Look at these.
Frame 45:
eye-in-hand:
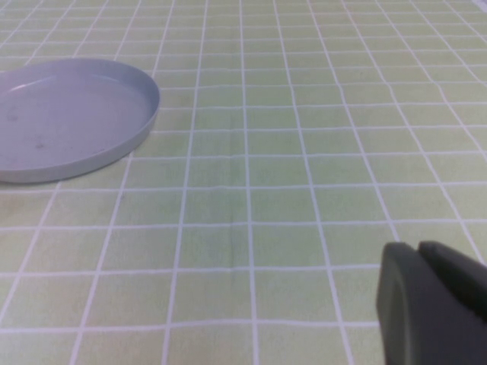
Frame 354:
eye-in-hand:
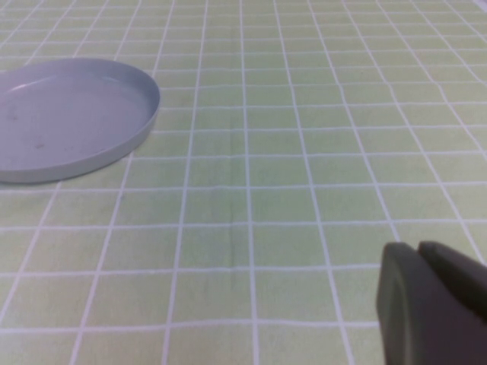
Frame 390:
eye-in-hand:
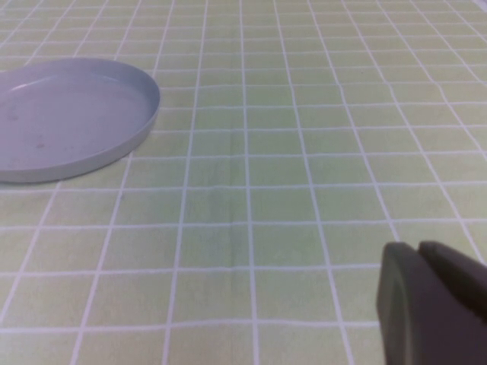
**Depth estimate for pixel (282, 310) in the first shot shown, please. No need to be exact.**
~0.29 metres

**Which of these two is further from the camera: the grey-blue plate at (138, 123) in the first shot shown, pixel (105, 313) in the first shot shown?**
the grey-blue plate at (138, 123) in the first shot shown

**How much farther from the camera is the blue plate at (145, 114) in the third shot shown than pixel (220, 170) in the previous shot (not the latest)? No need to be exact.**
0.06 metres

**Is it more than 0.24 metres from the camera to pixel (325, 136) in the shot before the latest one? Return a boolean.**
true

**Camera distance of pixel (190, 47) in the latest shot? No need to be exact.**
~0.59 metres

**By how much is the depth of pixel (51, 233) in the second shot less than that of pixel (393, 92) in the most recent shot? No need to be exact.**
0.16 metres

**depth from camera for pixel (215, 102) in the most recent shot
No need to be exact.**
~0.49 metres

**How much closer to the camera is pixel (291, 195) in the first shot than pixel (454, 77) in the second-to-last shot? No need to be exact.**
0.15 metres

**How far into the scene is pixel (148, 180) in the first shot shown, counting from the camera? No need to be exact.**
~0.39 metres

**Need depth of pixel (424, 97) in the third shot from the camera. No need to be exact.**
~0.49 metres

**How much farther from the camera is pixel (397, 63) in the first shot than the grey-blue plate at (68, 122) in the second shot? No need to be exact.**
0.10 metres

